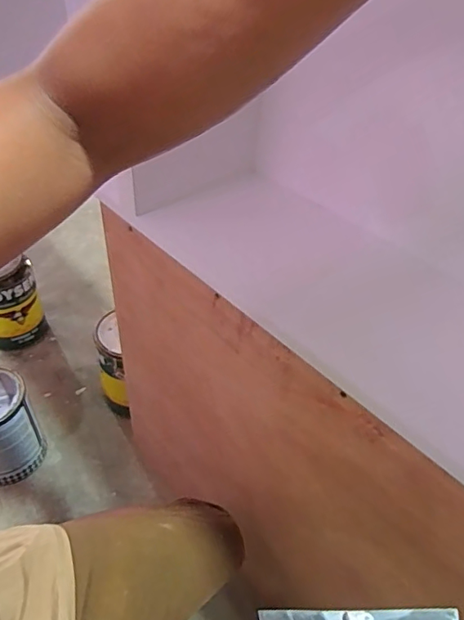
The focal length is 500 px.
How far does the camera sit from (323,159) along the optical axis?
2.076 ft

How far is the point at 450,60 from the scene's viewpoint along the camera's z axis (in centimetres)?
51.1

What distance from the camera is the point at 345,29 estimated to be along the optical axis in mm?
554

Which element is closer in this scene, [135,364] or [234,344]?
[234,344]

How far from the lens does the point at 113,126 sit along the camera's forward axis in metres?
0.272

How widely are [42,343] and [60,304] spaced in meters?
0.191

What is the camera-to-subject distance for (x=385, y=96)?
1.866 ft

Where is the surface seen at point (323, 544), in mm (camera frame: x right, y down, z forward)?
(115, 298, 620)

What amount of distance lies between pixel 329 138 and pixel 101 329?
25.60 inches

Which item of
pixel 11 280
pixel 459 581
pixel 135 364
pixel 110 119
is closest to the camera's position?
pixel 110 119

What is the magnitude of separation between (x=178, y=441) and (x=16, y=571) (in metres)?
0.423

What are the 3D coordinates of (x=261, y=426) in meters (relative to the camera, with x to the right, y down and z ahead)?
(0.036, 0.150, 0.630)

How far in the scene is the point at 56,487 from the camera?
1.009 meters

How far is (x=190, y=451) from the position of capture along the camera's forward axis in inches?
34.18

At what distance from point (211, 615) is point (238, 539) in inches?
10.65

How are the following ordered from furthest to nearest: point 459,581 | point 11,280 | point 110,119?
point 11,280 → point 459,581 → point 110,119

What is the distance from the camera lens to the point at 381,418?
44.4cm

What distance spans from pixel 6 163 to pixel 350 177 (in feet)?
1.498

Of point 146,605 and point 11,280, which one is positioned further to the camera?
point 11,280

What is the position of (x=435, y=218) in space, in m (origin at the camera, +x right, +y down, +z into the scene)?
(0.211, -0.093, 0.549)

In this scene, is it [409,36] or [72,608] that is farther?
[409,36]

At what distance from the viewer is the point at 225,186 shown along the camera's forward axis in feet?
2.288

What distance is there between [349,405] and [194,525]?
1.053 feet
